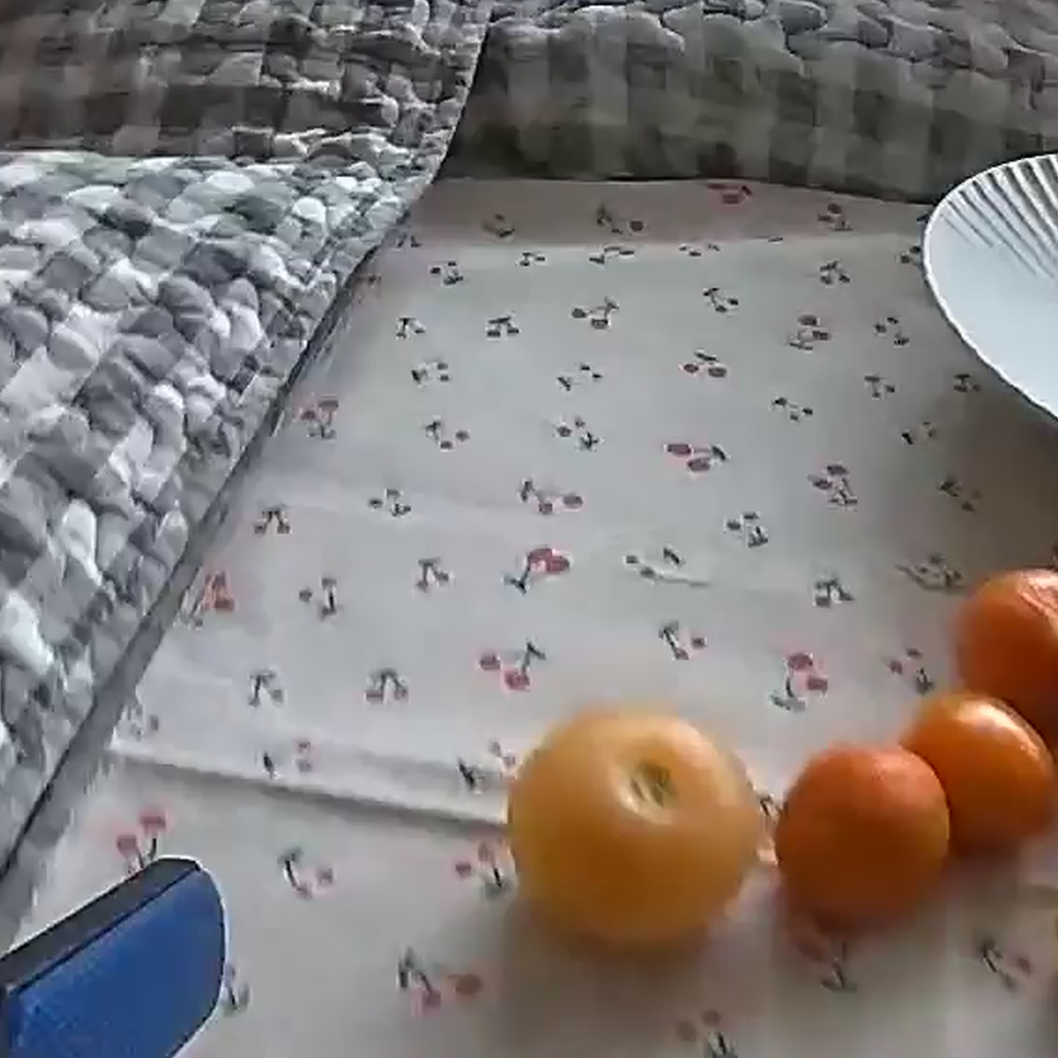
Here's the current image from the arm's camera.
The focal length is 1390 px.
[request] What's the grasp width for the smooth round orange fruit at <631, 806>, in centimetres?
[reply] 5.1 cm.
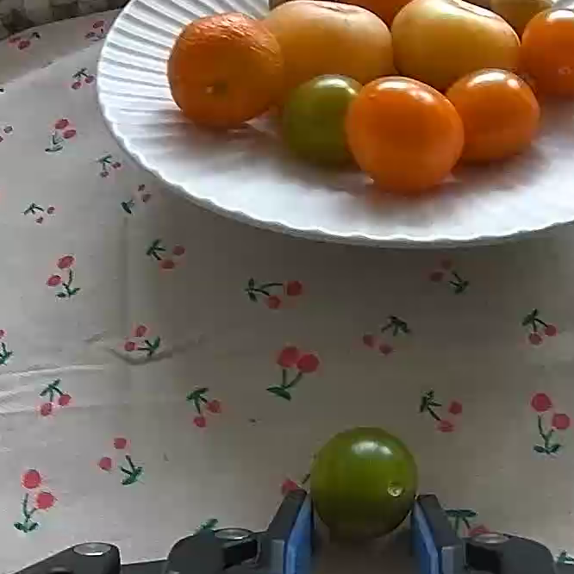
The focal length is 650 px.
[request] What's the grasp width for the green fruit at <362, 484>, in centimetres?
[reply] 2.6 cm.
